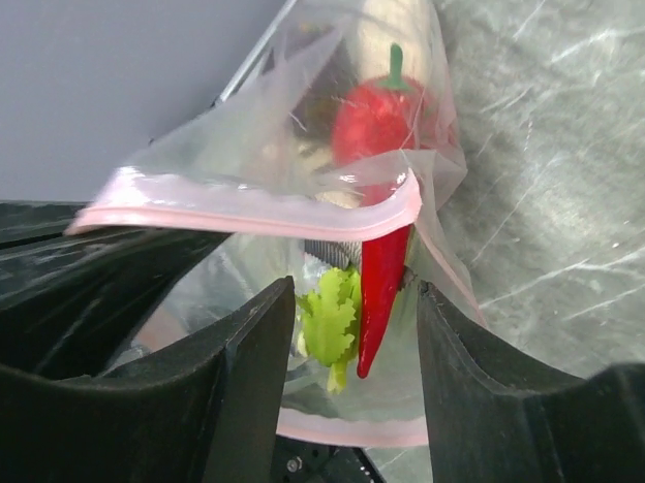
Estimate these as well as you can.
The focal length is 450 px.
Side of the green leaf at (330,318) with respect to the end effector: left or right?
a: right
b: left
b: left
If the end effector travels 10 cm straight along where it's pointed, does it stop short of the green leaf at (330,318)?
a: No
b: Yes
a: No
